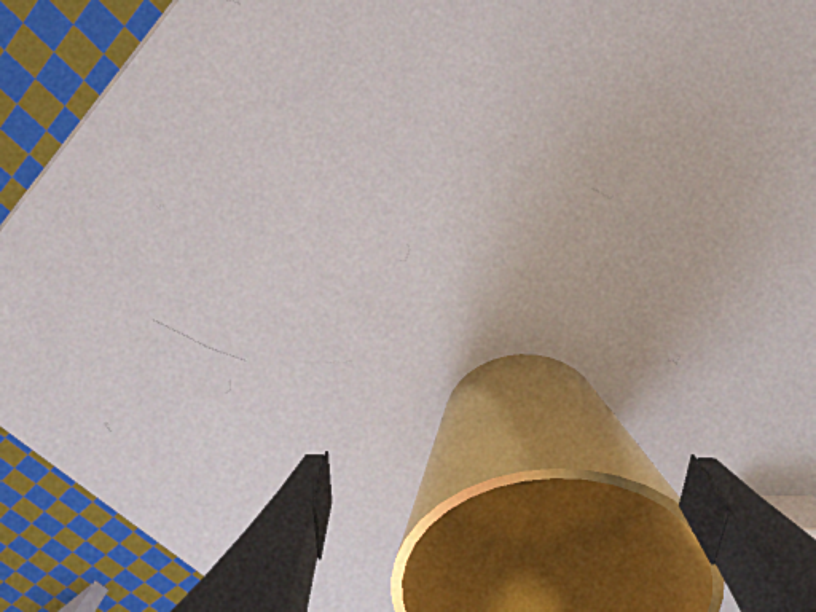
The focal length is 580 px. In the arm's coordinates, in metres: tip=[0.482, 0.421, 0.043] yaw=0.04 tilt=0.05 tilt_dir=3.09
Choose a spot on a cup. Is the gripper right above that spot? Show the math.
Cup: pixel (547, 520)
Going straight down, the gripper lands at: (482, 277)
Gap right in the picture ~ 0.028 m
Gap up in the picture ~ -0.092 m
Picture right, in the arm's axes = (cos(yaw), sin(yaw)) = (cos(0.04), sin(0.04)) = (0.999, 0.040)
Picture up, in the arm's axes = (-sin(yaw), cos(yaw)) = (-0.040, 0.999)
Move = gap right * picture right + gap up * picture up = 0.028 * (0.999, 0.040) + (-0.092) * (-0.040, 0.999) = (0.032, -0.091) m
Goal = tip + move = (0.482, 0.421) + (0.032, -0.091) = (0.514, 0.330) m
Length of the move = sqrt(0.032**2 + (-0.091)**2) = 0.096 m
Lined up (within 0.02 m)? 0.096 >= 0.02, so no
